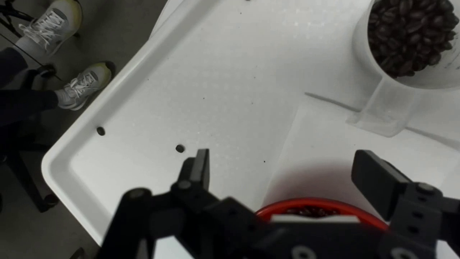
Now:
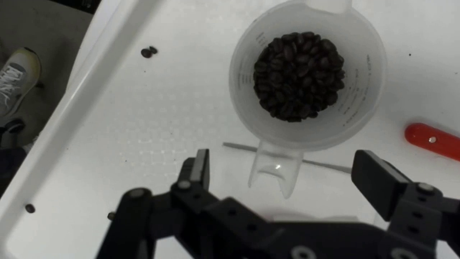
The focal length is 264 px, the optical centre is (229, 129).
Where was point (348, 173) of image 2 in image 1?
[425, 137]
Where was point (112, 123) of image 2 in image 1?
[198, 60]
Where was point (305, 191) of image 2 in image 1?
[378, 149]
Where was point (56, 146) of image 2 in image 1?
[142, 73]
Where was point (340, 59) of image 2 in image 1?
[455, 20]
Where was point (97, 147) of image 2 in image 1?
[178, 81]
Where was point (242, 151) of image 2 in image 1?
[323, 103]
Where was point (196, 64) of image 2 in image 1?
[295, 12]
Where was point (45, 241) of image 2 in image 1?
[109, 164]
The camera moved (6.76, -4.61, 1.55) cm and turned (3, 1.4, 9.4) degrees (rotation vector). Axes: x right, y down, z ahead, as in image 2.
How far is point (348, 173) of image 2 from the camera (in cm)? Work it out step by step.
Same point in image 1: (425, 137)
Lens distortion: small
Corrected for the turn = (425, 137) rotated by (-3, -1.4, -9.4) degrees = (415, 119)
Disparity in x = 415 - 348 = 67 px
Pixels from centre = 415 - 229 = 186 px
Depth = (focal length * move right - pixels from centre * move ahead) / disparity = (264 * 6.76 - 186 * 1.55) / 67 = (1784.64 - 288.3) / 67 = 1496.34 / 67 = 22.3 cm
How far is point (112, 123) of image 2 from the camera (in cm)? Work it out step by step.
Same point in image 1: (198, 60)
Lens distortion: small
Corrected for the turn = (198, 60) rotated by (-3, -1.4, -9.4) degrees = (182, 81)
Disparity in x = 182 - 112 = 70 px
Pixels from centre = 182 - 229 = -47 px
Depth = (focal length * move right - pixels from centre * move ahead) / disparity = (264 * 6.76 - (-47) * 1.55) / 70 = (1784.64 - (-72.85)) / 70 = 1857.49 / 70 = 26.5 cm
